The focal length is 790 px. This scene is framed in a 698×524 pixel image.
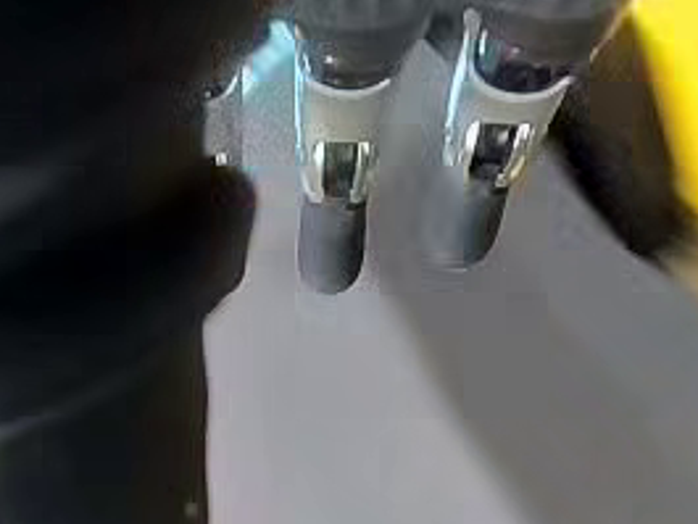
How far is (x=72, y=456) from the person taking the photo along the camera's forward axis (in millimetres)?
69

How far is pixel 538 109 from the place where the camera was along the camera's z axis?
16.6cm

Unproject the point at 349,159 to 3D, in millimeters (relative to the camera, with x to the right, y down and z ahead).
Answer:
(0, -21, 178)

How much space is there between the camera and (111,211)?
0.212ft

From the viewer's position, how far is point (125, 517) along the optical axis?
0.254 ft

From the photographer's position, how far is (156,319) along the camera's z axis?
70mm

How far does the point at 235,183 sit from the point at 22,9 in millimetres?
31

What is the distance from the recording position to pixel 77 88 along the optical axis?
58 mm

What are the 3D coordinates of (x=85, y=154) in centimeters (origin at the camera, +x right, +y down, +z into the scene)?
(-2.0, -0.8, 6.1)

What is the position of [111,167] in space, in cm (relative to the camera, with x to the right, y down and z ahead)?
(-1.8, -0.7, 6.3)

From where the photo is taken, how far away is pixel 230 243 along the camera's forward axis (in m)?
0.078

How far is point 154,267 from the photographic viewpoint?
69 millimetres

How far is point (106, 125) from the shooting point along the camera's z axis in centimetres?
6.1
